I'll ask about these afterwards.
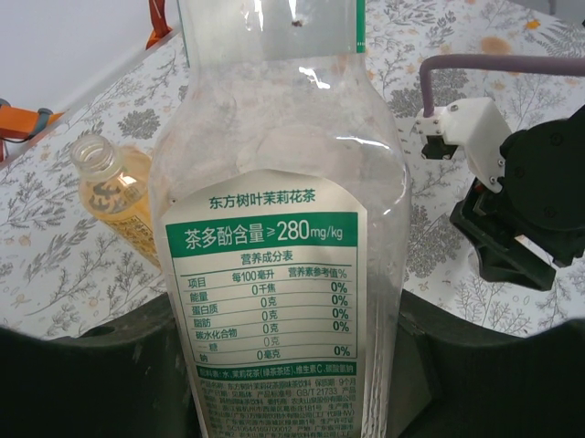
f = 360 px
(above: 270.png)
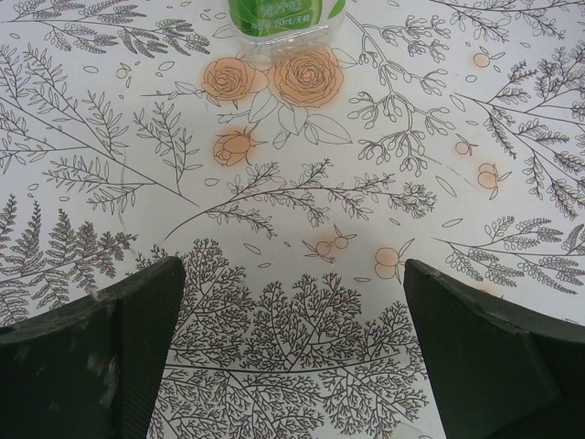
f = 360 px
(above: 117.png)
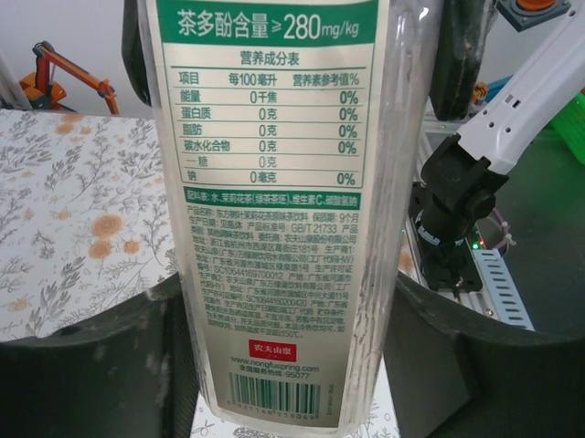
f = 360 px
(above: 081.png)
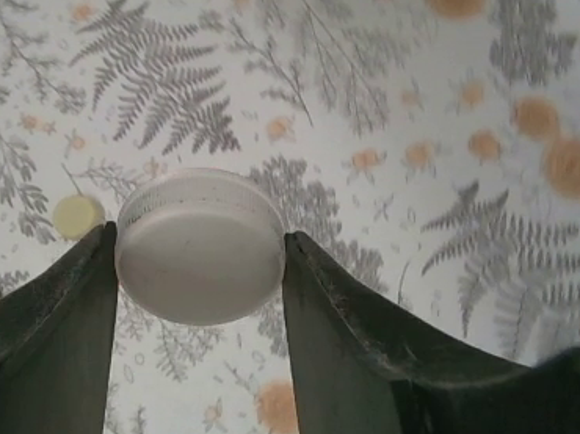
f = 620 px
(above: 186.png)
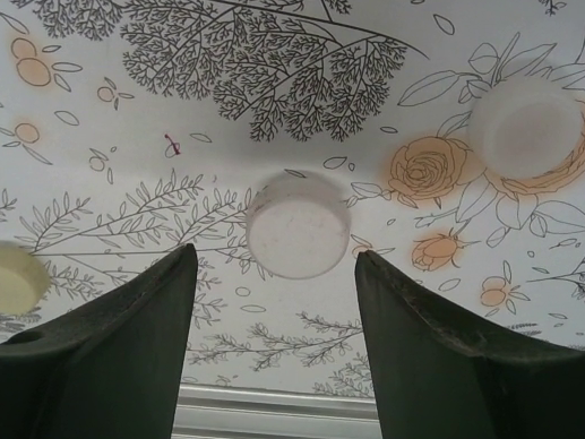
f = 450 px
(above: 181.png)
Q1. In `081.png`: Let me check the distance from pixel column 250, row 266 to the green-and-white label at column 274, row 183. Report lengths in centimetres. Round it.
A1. 2cm

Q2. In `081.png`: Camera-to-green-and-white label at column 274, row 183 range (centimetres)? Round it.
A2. 7cm

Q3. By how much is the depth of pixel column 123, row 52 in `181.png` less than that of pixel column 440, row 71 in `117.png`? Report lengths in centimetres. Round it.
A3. 5cm

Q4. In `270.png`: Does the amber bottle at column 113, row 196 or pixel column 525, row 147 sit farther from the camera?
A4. The amber bottle at column 113, row 196

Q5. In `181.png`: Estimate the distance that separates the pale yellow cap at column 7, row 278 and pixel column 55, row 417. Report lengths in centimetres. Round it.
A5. 15cm

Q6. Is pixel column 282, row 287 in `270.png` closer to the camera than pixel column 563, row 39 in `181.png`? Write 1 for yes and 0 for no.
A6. 1

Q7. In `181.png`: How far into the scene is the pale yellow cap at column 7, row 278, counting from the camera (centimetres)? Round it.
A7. 18cm

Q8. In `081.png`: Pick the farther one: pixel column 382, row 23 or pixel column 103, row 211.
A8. Pixel column 103, row 211

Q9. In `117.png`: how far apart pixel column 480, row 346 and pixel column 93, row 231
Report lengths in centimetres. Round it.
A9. 17cm

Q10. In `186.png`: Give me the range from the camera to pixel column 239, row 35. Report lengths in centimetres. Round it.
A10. 44cm

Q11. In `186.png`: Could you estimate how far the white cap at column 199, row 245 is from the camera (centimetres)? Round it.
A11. 13cm

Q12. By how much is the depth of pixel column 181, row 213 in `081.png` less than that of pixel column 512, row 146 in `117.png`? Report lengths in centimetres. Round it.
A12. 11cm

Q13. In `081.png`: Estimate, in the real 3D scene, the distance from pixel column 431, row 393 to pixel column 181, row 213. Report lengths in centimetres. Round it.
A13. 7cm

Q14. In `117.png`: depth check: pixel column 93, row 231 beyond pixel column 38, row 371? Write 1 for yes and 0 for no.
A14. 1

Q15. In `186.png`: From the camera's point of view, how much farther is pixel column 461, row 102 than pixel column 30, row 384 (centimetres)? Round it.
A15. 36cm

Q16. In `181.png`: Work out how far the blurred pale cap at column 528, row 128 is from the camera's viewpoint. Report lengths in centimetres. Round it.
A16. 14cm

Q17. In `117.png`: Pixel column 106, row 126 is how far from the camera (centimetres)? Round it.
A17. 18cm

